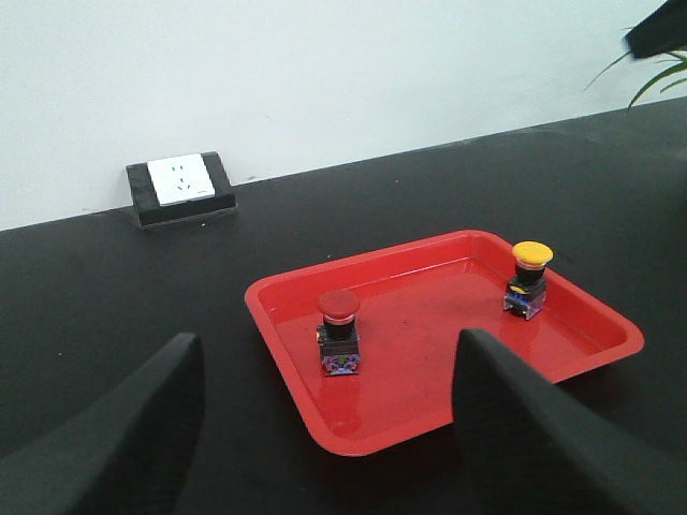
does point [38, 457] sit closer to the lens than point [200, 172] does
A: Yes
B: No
A
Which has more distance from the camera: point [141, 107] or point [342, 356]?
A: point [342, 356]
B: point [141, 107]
B
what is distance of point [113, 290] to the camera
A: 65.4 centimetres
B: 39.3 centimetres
A
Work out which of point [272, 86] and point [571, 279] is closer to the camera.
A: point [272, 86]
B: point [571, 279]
B
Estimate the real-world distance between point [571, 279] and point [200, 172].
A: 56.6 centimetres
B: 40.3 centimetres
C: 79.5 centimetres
A
